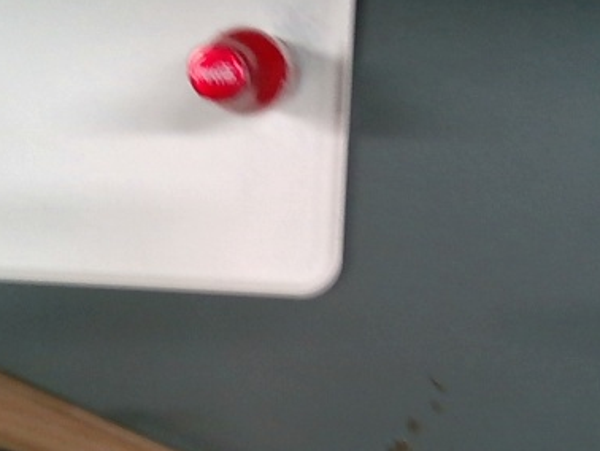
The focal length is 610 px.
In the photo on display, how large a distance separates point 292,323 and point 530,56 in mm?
288

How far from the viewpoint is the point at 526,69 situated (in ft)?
1.524

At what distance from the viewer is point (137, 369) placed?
1.797 feet

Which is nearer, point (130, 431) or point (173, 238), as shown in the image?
point (173, 238)

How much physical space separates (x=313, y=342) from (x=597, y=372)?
0.837ft

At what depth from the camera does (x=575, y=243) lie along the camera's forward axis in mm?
493

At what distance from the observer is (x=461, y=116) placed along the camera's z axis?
476 mm

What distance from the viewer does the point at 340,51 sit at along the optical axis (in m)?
0.470

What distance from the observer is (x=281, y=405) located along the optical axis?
0.548m

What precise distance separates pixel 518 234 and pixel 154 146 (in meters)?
0.303

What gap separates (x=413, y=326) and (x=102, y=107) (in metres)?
0.310

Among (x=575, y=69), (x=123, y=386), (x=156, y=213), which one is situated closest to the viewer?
(x=575, y=69)

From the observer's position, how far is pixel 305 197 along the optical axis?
0.498 m

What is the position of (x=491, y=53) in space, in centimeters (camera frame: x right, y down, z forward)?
(14.6, -13.1, 46.4)

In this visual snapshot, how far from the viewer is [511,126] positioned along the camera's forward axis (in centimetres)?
47.5

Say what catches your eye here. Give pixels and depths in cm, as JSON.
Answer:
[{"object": "tray", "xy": [37, 151], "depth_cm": 50.6}, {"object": "bottle", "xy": [238, 70], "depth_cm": 30.3}]

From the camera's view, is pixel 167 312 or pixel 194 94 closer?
pixel 194 94

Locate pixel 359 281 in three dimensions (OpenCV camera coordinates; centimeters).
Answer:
(5.1, 4.8, 51.5)
